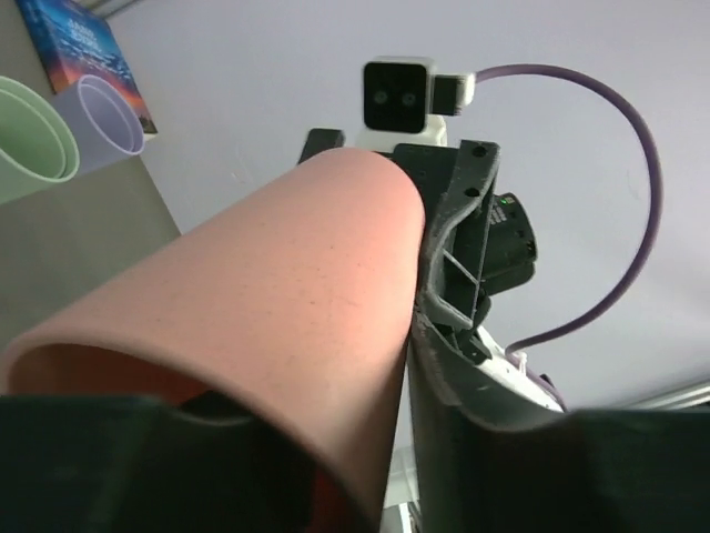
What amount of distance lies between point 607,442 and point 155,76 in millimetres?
852

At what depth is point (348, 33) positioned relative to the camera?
27.06 inches

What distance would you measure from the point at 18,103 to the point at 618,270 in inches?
32.80

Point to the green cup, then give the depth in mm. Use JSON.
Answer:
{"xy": [33, 139], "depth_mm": 373}

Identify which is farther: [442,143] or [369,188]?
[442,143]

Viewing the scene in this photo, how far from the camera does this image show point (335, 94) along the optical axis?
2.329ft

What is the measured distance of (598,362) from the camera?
778 millimetres

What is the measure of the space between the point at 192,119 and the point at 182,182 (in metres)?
0.110

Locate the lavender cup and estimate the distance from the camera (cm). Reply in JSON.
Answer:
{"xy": [109, 113], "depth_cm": 48.5}

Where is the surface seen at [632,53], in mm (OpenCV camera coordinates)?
(421, -330, 662)

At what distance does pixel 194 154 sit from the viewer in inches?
29.48

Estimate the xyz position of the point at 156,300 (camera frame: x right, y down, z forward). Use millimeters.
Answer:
(-37, 6, 78)

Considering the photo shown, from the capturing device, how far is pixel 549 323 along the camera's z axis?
2.522 ft

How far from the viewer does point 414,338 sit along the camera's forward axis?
119mm

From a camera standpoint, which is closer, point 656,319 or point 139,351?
point 139,351

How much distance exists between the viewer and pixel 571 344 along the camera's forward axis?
77.5 centimetres

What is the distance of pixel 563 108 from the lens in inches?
27.05

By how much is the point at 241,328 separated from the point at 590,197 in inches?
30.13

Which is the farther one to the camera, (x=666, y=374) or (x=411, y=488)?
(x=666, y=374)
